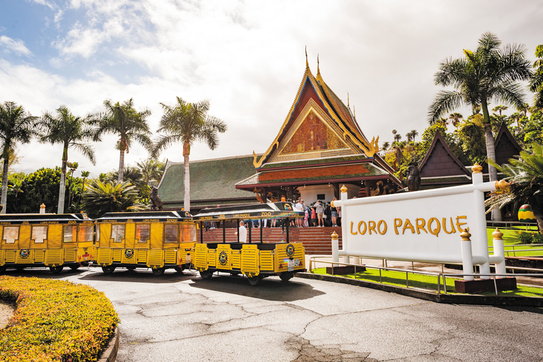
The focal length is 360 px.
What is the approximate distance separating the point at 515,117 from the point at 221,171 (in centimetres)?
4414

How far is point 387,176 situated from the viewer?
74.4 feet

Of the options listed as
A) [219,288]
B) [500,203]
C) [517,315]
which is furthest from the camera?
[500,203]

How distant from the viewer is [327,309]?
7.80 metres

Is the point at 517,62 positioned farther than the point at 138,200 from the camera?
No

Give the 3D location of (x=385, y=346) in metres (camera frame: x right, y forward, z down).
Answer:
(1.72, 5.34, 2.49)

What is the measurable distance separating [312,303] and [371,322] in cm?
196

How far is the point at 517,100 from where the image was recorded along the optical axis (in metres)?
22.2

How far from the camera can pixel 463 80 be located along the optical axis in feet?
75.0

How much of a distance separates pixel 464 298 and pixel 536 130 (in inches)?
1469

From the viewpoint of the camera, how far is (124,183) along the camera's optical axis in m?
30.0

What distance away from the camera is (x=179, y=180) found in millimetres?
39438

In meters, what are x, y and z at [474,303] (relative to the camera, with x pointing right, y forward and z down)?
(4.48, 7.83, 2.70)

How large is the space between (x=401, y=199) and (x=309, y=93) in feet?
62.4

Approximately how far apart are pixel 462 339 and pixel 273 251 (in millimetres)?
6057

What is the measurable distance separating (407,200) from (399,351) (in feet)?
19.4

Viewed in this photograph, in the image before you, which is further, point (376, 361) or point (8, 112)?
point (8, 112)

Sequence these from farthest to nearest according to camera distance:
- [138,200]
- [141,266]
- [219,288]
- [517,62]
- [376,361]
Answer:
1. [138,200]
2. [517,62]
3. [141,266]
4. [219,288]
5. [376,361]

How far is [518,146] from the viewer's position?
28031mm

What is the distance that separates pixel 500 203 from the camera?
16797 mm

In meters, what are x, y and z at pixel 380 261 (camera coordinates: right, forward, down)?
(4.57, 14.95, 3.38)

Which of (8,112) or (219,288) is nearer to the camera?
(219,288)

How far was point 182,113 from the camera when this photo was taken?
2861 centimetres
